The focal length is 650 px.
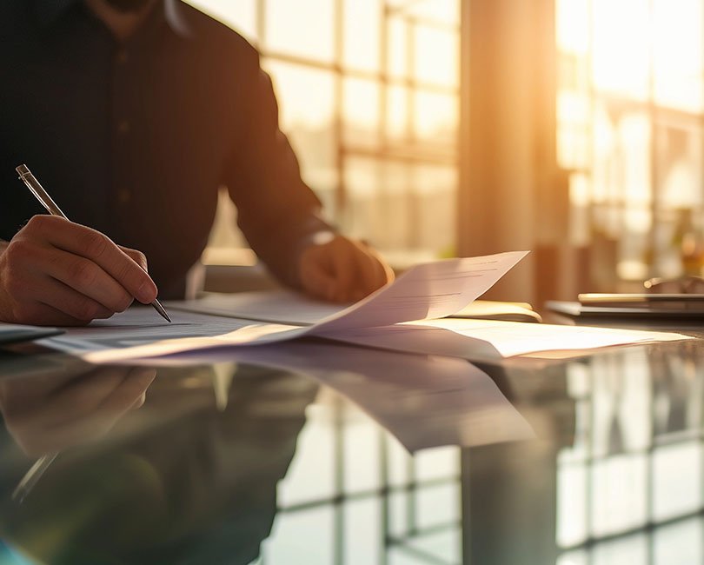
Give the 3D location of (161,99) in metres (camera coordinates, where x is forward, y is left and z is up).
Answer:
(1.38, 0.41, 0.39)

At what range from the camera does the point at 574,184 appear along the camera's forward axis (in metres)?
3.96

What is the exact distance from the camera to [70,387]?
30 cm

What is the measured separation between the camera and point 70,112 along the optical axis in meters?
1.22

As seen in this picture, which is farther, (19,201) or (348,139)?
(348,139)

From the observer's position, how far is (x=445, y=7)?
3725mm

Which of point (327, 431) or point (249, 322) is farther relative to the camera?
point (249, 322)

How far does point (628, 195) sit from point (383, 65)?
209 centimetres

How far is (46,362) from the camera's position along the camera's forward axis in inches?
14.4

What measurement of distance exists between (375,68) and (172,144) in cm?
213

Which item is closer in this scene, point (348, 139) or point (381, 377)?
point (381, 377)

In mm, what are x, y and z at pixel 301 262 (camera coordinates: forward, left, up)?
(937, 74, 28)

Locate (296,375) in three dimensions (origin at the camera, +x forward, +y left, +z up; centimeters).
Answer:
(33, 3, -5)

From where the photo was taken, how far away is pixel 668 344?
0.49 m

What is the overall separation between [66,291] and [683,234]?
14.8 feet

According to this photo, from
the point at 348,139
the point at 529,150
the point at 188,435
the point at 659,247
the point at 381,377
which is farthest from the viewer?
the point at 659,247

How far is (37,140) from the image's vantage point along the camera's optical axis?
1.18 m

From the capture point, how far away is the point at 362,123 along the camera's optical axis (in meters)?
3.22

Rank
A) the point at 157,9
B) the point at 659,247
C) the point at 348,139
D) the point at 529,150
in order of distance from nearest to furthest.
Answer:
the point at 157,9 → the point at 348,139 → the point at 529,150 → the point at 659,247

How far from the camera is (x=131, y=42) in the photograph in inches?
51.6

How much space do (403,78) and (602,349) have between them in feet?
10.6

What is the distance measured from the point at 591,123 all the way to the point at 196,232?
3327 mm

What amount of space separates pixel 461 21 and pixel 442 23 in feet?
0.36
